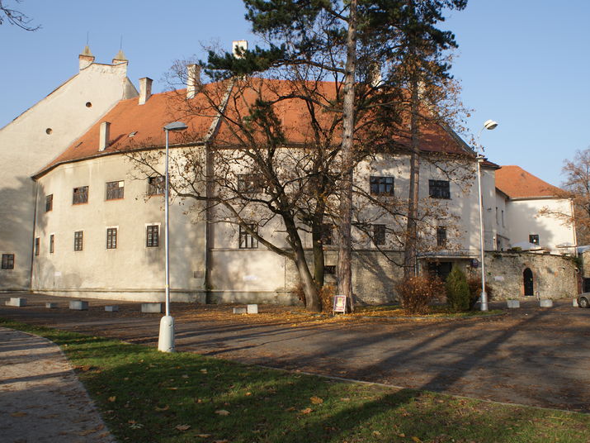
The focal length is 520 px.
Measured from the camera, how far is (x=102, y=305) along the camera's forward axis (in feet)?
92.0

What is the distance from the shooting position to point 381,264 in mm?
31704

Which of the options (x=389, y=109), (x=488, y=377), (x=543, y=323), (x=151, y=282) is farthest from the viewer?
(x=151, y=282)

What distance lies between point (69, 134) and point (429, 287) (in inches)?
1240

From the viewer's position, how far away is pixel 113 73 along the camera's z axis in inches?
1662

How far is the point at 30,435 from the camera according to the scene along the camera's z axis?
5.65m

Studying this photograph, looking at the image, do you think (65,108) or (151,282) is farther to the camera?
(65,108)

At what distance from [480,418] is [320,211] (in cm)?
1510

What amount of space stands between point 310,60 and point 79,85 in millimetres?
25942

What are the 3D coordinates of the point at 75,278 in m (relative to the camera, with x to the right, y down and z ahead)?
(-14.79, 3.81, 34.68)

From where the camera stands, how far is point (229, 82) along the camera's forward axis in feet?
72.4

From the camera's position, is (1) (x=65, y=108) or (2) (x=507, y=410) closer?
(2) (x=507, y=410)

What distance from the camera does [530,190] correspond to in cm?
5340

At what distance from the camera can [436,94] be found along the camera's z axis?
849 inches

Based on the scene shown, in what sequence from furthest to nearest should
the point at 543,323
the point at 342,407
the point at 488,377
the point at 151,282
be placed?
1. the point at 151,282
2. the point at 543,323
3. the point at 488,377
4. the point at 342,407

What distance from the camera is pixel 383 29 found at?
73.9ft

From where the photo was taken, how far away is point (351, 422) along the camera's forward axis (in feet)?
20.0

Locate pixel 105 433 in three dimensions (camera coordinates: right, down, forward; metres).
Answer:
(-2.09, 2.34, 5.68)

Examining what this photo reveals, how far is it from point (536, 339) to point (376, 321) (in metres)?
6.48

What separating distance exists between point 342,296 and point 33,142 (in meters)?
30.4

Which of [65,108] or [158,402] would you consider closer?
[158,402]

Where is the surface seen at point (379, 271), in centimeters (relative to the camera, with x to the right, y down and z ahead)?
(514, 305, 3158)

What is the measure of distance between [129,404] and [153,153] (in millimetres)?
27752
